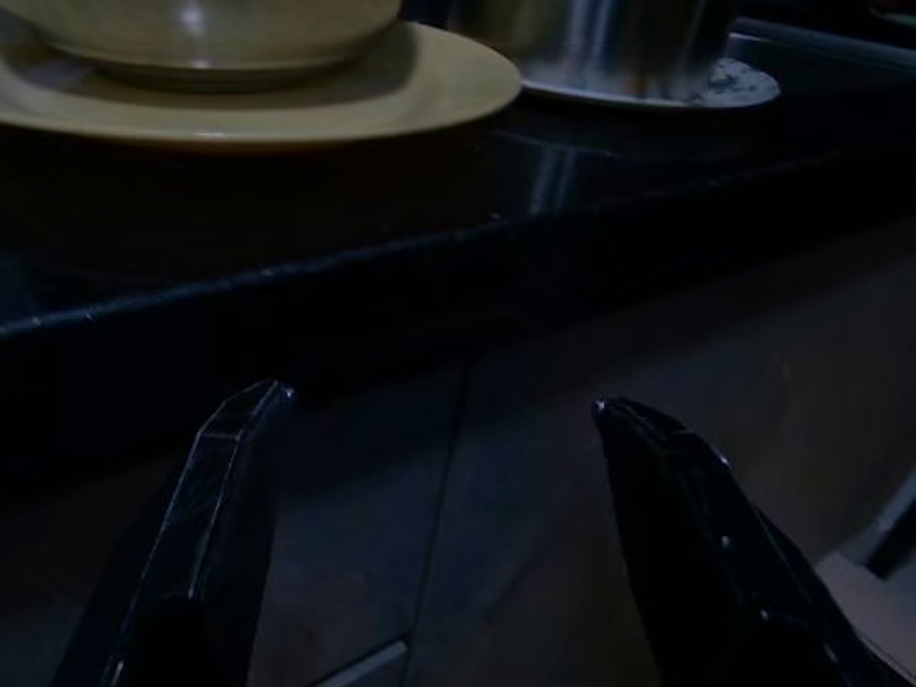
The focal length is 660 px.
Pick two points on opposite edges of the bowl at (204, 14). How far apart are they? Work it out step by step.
Real size ≈ 13.8 cm
Edge pixels: (10, 14), (397, 14)
Size in the image = 397 − 10 = 387 px
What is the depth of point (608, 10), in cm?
29.0
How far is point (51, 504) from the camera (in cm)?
18.0
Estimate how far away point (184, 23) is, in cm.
20.6
